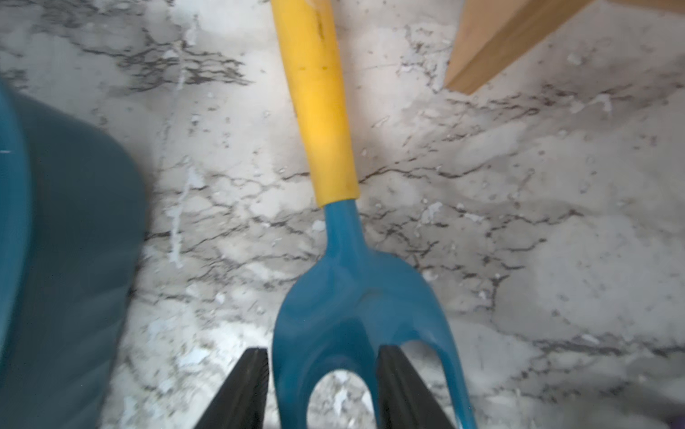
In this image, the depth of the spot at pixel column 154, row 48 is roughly 13.7cm.
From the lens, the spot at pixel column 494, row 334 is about 13.2cm away.
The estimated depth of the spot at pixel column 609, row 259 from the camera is 13.0cm.
